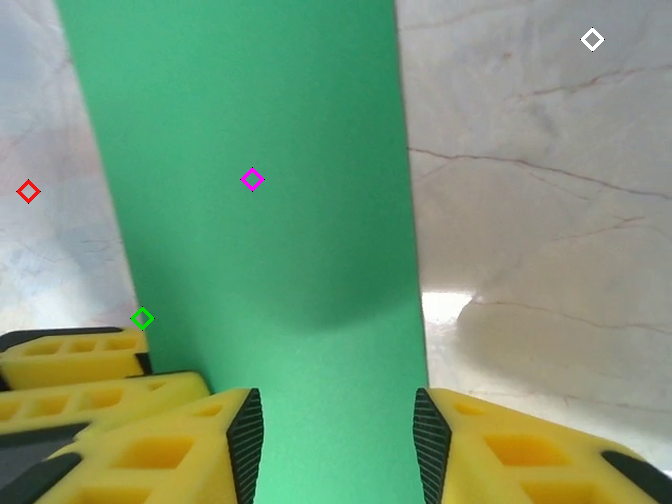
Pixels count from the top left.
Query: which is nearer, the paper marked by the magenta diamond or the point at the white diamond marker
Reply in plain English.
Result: Of the paper marked by the magenta diamond and the point at the white diamond marker, the camera is closer to the point at the white diamond marker.
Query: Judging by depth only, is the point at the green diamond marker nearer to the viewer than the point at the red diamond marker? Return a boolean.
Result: true
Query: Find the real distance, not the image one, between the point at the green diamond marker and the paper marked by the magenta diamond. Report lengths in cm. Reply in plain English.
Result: From the point at the green diamond marker to the paper marked by the magenta diamond it is 6.9 cm.
